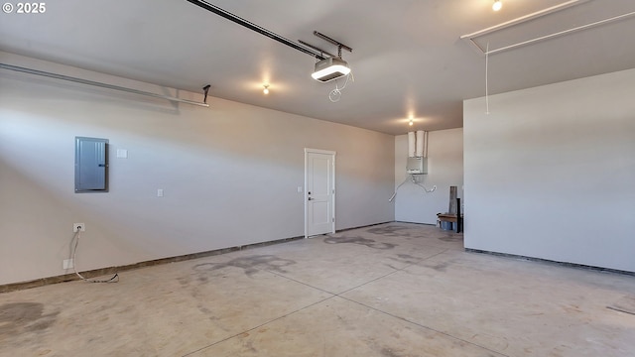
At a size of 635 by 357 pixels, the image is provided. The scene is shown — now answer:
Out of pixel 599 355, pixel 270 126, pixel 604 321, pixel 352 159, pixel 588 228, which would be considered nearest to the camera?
pixel 599 355

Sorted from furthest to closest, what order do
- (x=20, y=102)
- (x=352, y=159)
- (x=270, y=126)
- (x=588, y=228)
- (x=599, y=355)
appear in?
1. (x=352, y=159)
2. (x=270, y=126)
3. (x=588, y=228)
4. (x=20, y=102)
5. (x=599, y=355)

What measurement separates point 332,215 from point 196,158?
11.9ft

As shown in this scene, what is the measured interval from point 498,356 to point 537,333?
641 millimetres

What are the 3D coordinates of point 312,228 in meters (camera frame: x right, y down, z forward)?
(-0.13, 1.18, 6.87)

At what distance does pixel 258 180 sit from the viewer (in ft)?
19.2

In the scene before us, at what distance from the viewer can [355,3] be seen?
2463 millimetres

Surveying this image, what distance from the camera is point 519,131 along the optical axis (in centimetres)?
494

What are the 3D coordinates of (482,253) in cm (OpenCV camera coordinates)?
(299, 136, 530)

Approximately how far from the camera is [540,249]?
478 centimetres

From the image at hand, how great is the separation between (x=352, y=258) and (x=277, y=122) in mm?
3175

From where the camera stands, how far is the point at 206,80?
4.38 meters

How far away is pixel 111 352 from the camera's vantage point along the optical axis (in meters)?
2.26

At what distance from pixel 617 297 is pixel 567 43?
9.58 feet

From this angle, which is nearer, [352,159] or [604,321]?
[604,321]

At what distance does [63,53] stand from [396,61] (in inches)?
158

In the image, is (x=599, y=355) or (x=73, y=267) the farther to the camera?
(x=73, y=267)

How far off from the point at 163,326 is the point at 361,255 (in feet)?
11.0

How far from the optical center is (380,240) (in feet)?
21.3

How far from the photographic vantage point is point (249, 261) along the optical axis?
15.8 feet

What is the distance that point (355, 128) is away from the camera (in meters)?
8.05

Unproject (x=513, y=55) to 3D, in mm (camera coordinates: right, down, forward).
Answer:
(2361, -1489, 3527)

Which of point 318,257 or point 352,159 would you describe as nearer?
point 318,257
